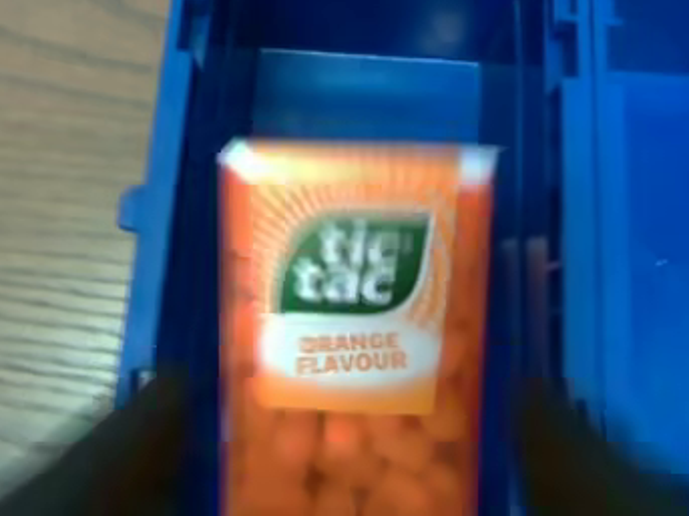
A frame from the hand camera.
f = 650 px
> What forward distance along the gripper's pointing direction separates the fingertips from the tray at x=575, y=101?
7.0 cm
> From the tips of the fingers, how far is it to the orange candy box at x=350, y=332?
1.9 cm
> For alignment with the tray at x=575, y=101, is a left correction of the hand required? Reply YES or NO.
NO
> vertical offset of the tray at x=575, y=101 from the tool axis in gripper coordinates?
2.2 cm up
